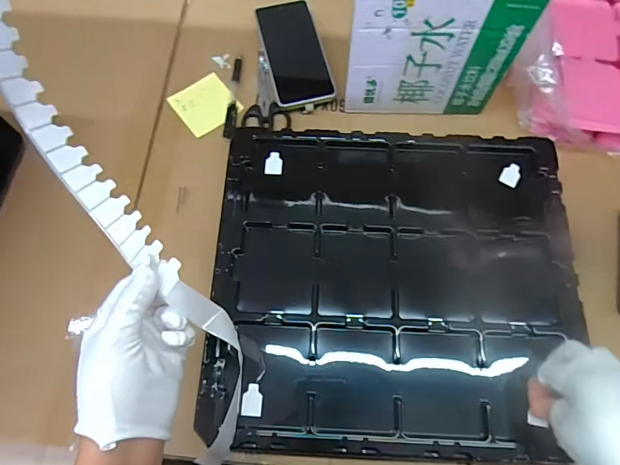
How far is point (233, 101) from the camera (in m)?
0.56
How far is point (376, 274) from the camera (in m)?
0.43
